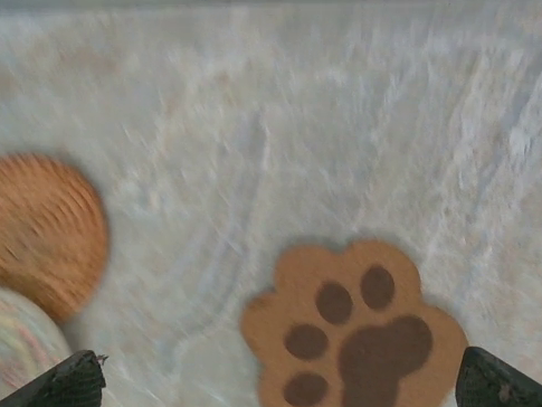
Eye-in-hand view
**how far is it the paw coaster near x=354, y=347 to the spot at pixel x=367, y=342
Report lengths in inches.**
Approximately 0.3 inches.

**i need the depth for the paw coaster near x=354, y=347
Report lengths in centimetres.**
24.2 centimetres or so.

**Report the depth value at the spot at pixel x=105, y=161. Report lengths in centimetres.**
Roughly 26.7 centimetres from the viewpoint.

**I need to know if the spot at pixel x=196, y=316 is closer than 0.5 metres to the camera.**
Yep

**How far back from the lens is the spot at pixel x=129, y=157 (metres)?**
0.267 metres, roughly.

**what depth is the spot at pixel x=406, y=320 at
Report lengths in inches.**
9.6 inches from the camera.

